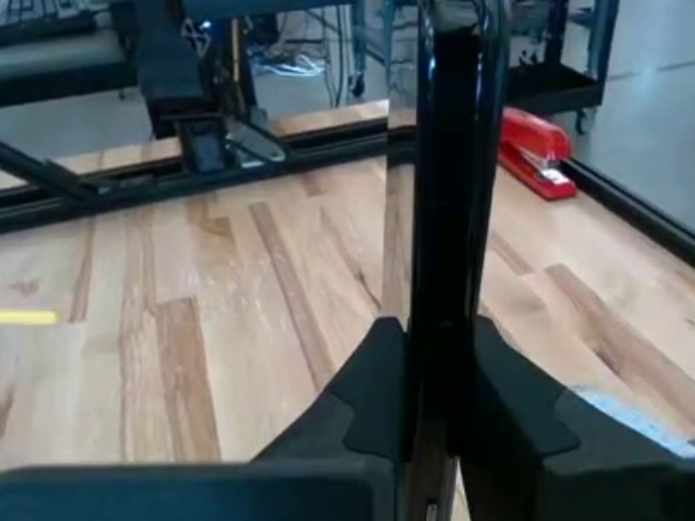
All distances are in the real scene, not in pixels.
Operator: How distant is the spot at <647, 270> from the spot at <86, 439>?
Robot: Around 47.4 centimetres
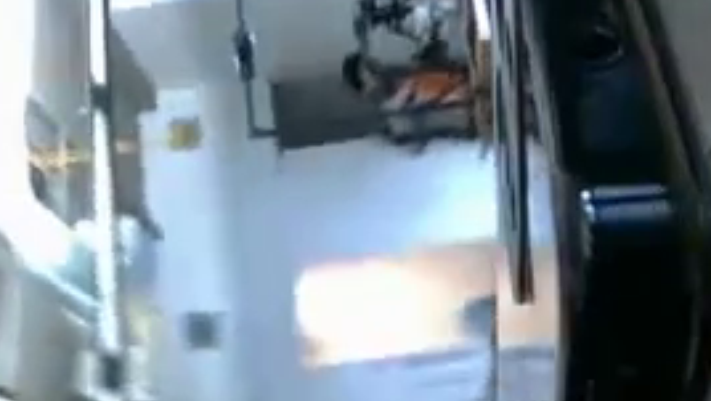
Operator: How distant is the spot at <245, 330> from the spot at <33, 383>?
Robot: Around 91.5 centimetres
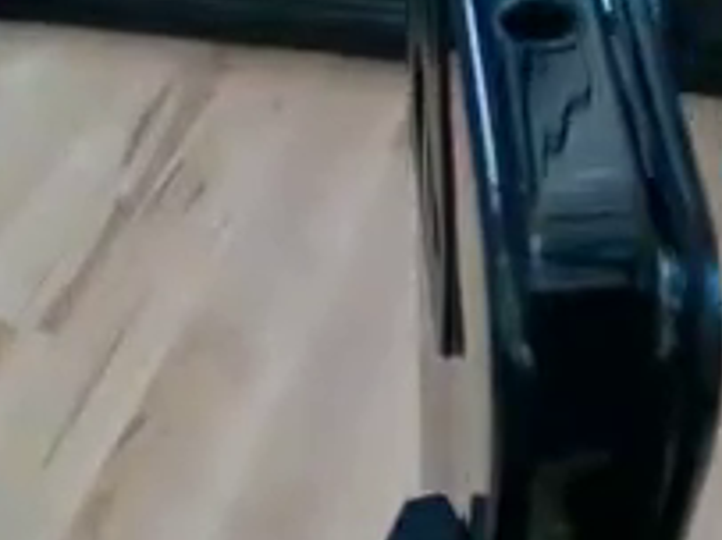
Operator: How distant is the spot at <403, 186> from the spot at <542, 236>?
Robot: Around 41.0 centimetres
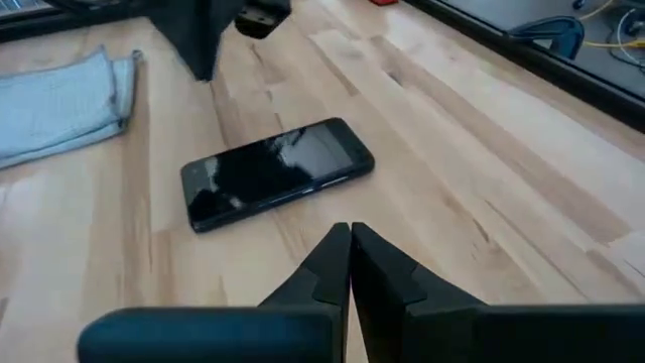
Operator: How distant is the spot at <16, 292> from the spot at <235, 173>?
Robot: Around 17.1 centimetres
